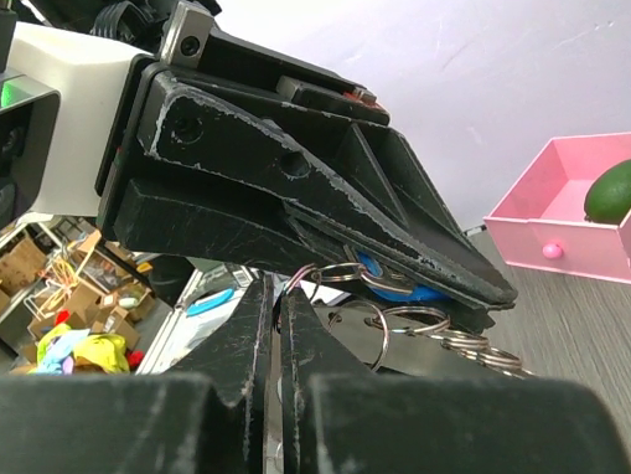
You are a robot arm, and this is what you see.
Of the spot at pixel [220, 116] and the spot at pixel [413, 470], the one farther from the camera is the spot at pixel [220, 116].
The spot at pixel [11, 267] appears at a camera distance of 143.9 inches.
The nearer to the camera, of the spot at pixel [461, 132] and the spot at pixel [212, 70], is the spot at pixel [212, 70].
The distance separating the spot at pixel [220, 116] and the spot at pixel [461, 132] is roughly 24.9 inches.
